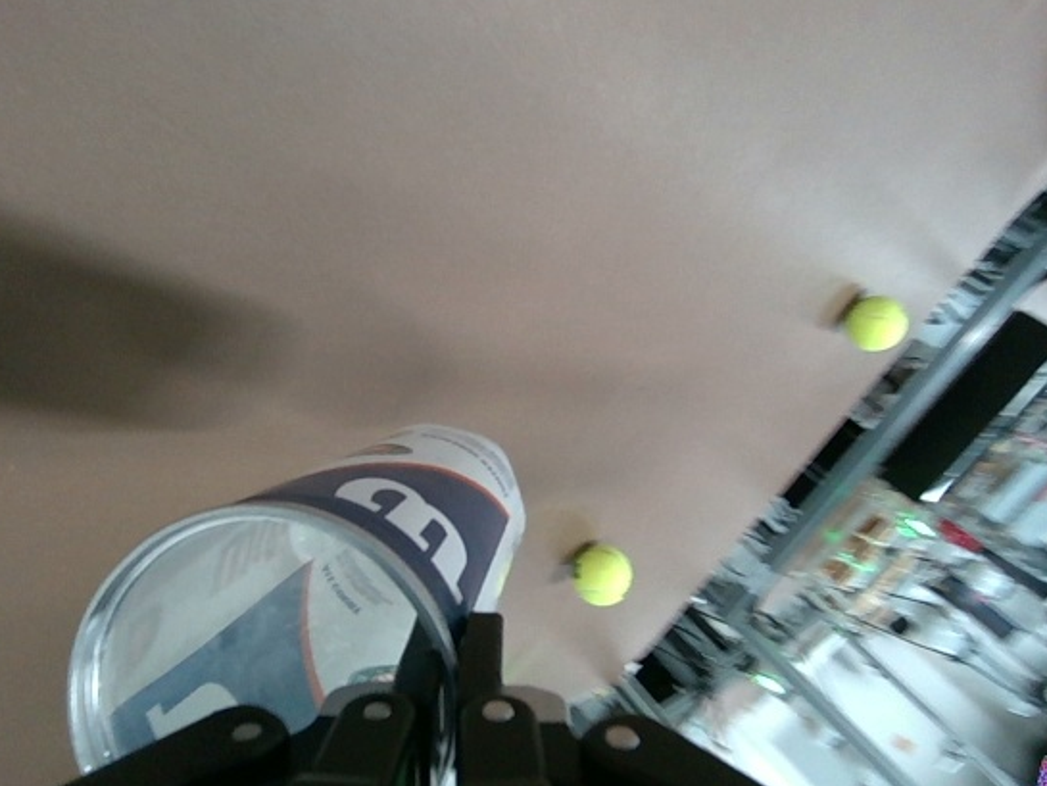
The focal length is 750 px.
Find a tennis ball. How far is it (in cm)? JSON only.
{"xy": [602, 567], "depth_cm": 82.6}
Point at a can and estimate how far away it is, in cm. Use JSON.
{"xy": [281, 596], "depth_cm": 19.2}
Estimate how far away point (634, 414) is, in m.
0.709
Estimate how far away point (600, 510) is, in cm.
81.3
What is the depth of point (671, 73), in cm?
43.5
